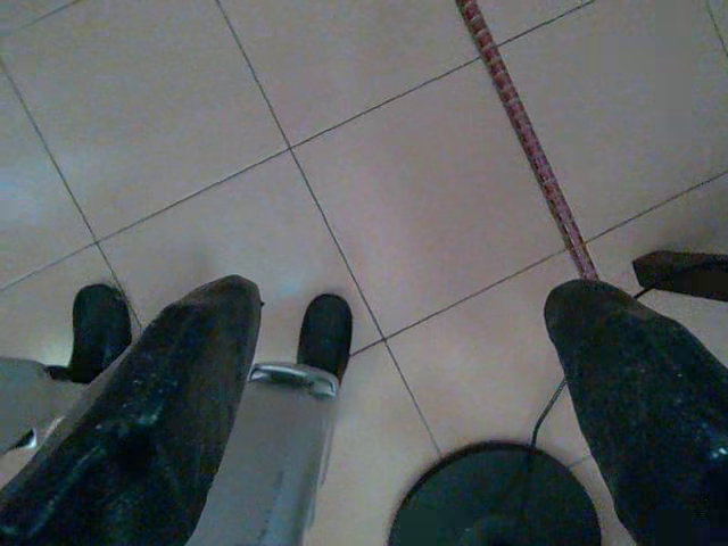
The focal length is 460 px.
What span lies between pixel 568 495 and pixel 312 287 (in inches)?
18.61

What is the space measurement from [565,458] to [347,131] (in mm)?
567

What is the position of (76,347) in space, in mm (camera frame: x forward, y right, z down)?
(618, -388, 108)

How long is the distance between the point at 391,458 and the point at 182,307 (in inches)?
26.09

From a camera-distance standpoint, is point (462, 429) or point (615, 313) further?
point (462, 429)

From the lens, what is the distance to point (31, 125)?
63.1cm

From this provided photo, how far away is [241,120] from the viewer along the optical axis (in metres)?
0.64

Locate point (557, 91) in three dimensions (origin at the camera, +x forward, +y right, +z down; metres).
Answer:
(0.630, 0.265, -0.241)

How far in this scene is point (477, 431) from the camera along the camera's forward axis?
66.8 cm

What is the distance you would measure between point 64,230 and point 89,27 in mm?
276

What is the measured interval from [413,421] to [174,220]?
0.45 metres

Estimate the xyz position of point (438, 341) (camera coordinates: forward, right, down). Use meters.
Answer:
(0.668, 0.107, 0.108)

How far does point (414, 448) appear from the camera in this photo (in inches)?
26.55

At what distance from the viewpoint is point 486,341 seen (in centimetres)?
66.1

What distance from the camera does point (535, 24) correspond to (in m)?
0.64

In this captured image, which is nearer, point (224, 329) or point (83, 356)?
point (224, 329)

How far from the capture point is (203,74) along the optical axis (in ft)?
2.08

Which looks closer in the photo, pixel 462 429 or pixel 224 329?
pixel 224 329

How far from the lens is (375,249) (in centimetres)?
65.9

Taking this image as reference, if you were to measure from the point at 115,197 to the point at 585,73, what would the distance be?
674 mm

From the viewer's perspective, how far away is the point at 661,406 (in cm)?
6.4
